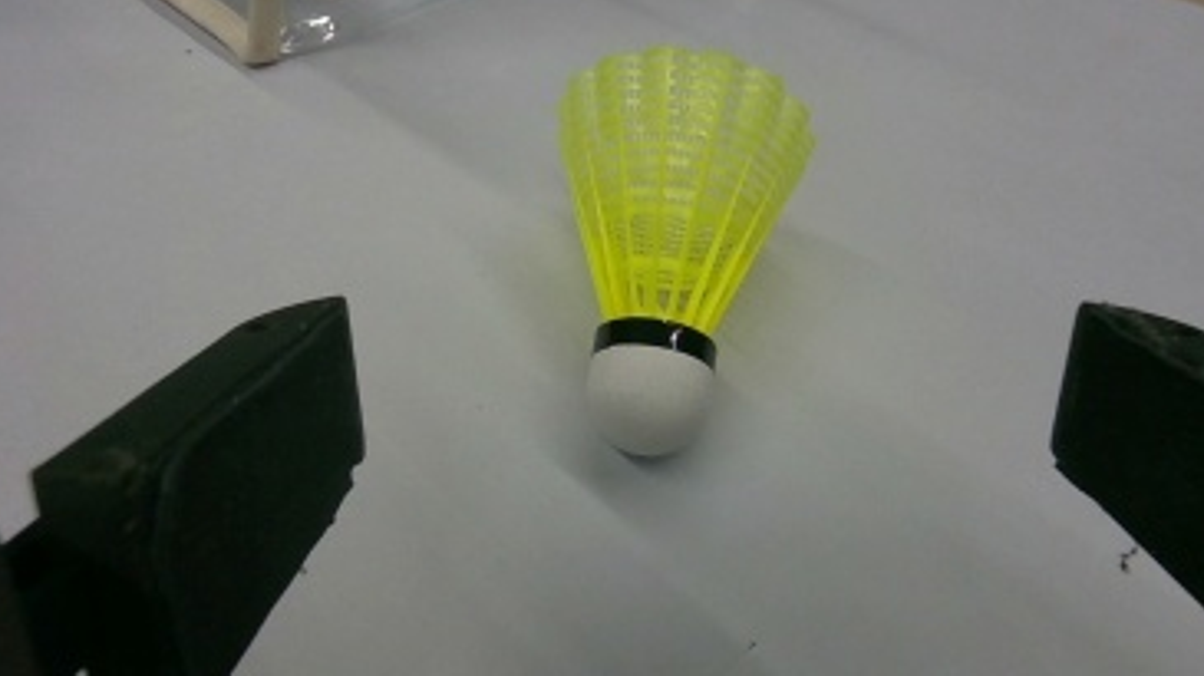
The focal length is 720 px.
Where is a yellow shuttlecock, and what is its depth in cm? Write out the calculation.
Position in the image: (687, 140)
Opposite edges: (590, 361), (716, 53)
Size in the image = √((716 - 590)² + (361 - 53)²) = 333 px
Physical size ≈ 7.1 cm
Depth = focal length · physical size / size in the image = 720 · 7.1 / 333 = 15.4 cm
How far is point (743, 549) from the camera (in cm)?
14.4
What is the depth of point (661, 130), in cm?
15.4
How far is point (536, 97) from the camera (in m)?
0.241
